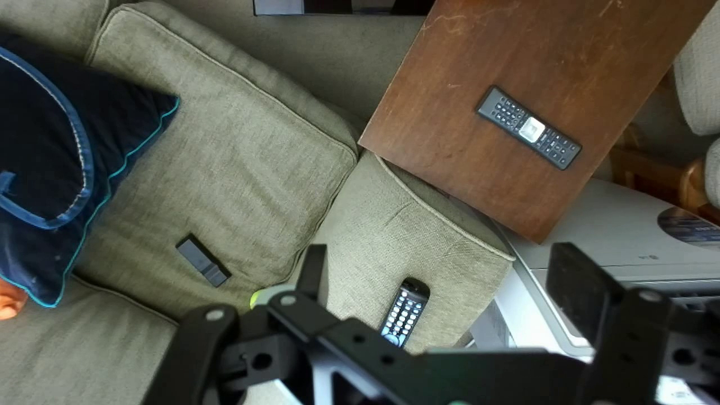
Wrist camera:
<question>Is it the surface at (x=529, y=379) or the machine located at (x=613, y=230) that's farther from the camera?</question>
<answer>the machine located at (x=613, y=230)</answer>
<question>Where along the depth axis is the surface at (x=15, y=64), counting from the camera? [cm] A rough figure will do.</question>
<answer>63 centimeters</answer>
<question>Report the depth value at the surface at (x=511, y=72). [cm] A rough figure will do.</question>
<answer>69 centimeters</answer>
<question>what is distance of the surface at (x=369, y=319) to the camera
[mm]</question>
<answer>690 millimeters</answer>
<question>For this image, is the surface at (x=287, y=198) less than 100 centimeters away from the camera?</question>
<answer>yes</answer>
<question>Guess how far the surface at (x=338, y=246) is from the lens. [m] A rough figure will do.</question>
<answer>0.77 meters</answer>
